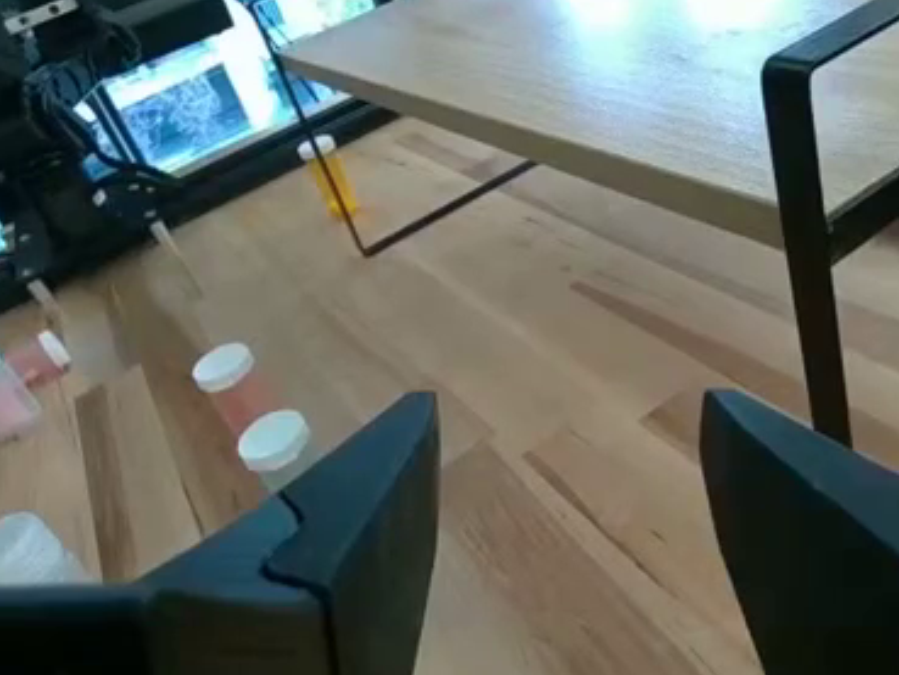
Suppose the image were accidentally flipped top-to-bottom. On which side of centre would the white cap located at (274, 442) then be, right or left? left
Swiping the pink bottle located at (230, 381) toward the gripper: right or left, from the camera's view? right
